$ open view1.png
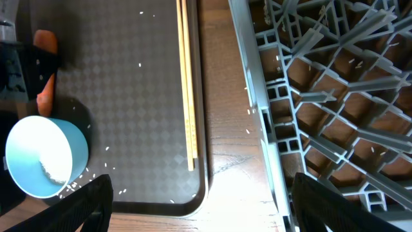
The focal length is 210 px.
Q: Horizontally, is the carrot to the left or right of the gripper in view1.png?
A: left
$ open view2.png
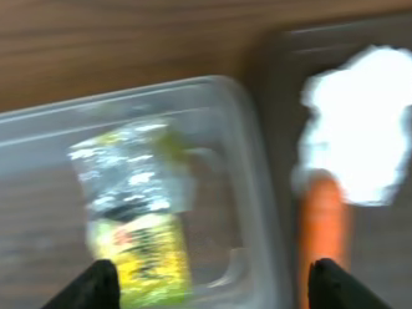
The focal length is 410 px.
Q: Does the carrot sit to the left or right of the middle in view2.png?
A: right
